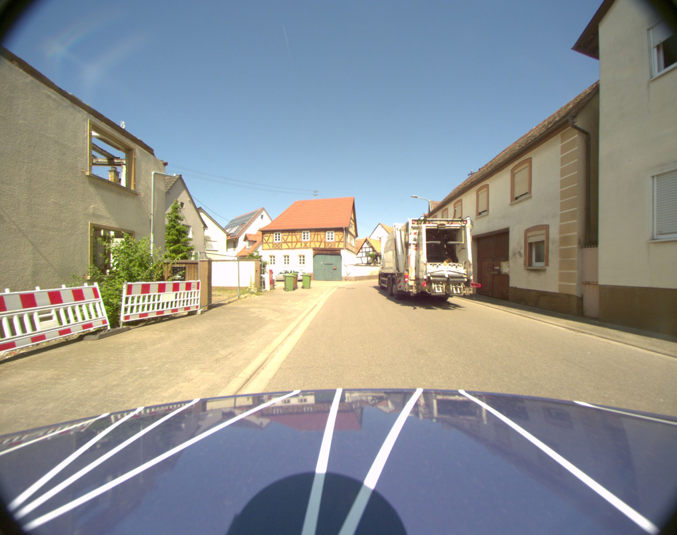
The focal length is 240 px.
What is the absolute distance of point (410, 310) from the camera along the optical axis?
8.80 m

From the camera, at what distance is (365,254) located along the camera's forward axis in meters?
36.4

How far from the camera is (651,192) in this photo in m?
5.47

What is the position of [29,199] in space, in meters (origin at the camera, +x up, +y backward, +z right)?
(1.39, -4.72, -6.16)

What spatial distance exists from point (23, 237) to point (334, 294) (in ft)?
41.1

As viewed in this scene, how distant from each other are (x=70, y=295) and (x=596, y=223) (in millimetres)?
14104

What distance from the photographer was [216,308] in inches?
368

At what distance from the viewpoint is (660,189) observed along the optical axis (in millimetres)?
5358

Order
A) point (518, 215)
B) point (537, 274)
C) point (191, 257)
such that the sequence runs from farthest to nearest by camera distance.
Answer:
point (191, 257) → point (518, 215) → point (537, 274)

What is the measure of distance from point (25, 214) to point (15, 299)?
1661 millimetres

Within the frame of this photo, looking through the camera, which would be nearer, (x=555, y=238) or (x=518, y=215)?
(x=555, y=238)

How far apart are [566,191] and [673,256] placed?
3.32 meters

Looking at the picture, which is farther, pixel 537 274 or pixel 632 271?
pixel 537 274

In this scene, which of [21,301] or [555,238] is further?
[555,238]

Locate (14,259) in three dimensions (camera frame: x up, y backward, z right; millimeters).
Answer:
(205, -4539, -6207)

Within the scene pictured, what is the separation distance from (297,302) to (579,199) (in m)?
10.8

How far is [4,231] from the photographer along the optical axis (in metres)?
4.37

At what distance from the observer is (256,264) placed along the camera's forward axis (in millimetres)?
14263

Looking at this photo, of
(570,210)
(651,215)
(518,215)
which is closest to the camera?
(651,215)

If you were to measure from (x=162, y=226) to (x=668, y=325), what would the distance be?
14220 mm

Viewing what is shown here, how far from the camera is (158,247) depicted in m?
8.32

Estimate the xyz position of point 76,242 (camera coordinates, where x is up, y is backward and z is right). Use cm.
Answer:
(67, -562, -623)

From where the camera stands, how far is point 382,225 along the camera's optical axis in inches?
1616
